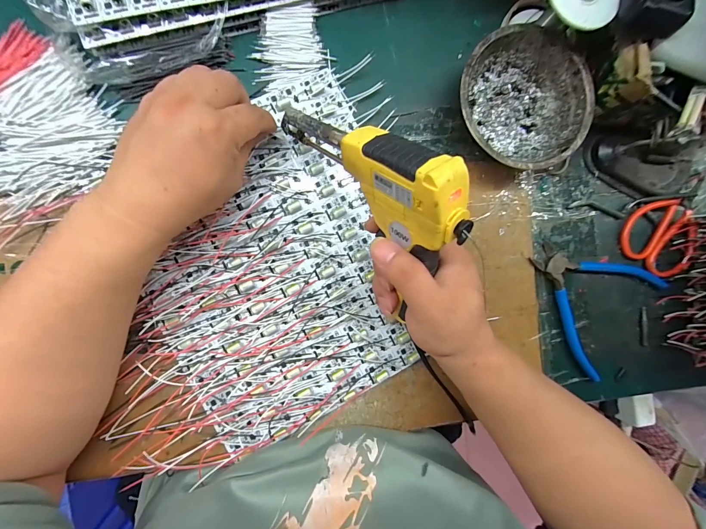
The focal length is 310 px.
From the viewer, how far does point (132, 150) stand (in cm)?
19.5

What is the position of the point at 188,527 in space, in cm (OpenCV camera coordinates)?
(-10.7, 17.1, 20.0)

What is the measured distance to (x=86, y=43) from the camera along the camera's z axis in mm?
254

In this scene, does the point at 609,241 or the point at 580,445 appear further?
the point at 609,241

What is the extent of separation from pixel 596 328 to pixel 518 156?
0.20m

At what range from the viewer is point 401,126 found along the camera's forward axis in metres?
0.31

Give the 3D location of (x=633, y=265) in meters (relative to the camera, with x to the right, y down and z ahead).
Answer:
(0.303, 0.001, 0.332)

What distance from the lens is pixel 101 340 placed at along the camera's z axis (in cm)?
22.3

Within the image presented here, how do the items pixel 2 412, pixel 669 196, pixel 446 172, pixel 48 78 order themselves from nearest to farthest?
pixel 446 172 → pixel 2 412 → pixel 48 78 → pixel 669 196

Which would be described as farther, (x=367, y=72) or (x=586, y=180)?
(x=586, y=180)

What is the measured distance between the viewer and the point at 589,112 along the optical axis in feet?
0.94

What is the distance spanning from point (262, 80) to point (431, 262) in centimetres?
23.4

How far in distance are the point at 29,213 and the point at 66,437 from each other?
18.6cm

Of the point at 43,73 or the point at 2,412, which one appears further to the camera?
the point at 43,73

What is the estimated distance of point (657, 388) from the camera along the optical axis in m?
0.33

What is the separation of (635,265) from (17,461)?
1.797 feet

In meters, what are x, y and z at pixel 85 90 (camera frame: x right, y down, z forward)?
(-0.230, -0.150, 0.264)

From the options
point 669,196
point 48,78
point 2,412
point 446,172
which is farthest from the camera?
point 669,196

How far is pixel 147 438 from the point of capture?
26.9 centimetres

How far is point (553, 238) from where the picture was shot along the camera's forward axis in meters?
0.33

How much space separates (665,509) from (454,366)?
17.1 cm

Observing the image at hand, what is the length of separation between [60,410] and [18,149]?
215 mm

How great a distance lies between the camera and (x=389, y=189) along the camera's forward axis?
0.605ft
